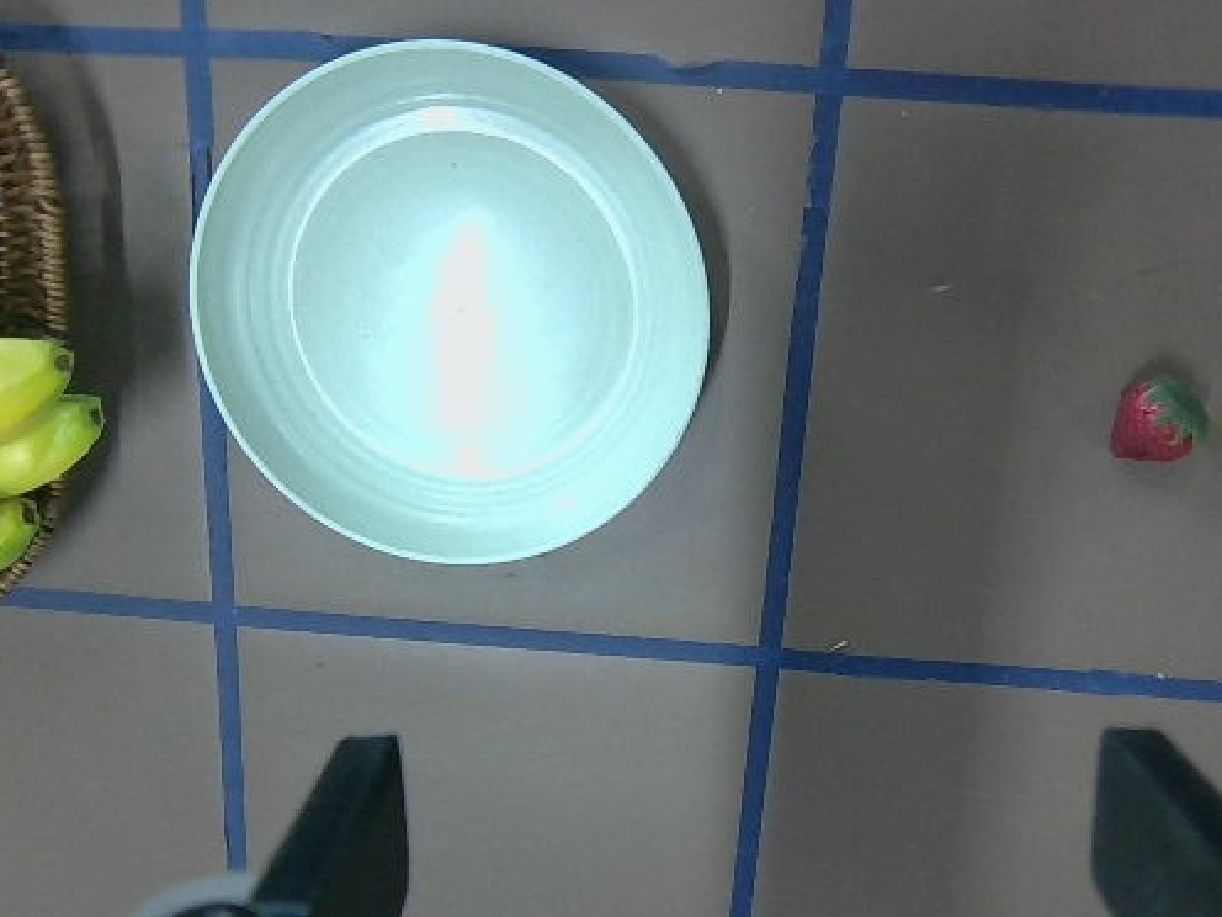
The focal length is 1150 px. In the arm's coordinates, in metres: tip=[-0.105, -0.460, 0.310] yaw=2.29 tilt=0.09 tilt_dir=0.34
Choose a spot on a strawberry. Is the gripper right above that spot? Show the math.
Strawberry: pixel (1164, 417)
Going straight down, the gripper lands at: (736, 350)
Error right in the image: about 0.157 m
Error up in the image: about -0.022 m
Image right, in the arm's axes = (cos(yaw), sin(yaw)) = (cos(2.29), sin(2.29)) = (-0.659, 0.752)
Image up, in the arm's axes = (-sin(yaw), cos(yaw)) = (-0.752, -0.659)
Move = error right * image right + error up * image up = 0.157 * (-0.659, 0.752) + (-0.022) * (-0.752, -0.659) = (-0.087, 0.133) m
Goal = tip + move = (-0.105, -0.460) + (-0.087, 0.133) = (-0.192, -0.327) m
Length of the move = sqrt((-0.087)^2 + 0.133^2) = 0.159 m
Lined up (within 0.02 m)? 0.159 >= 0.02, so no
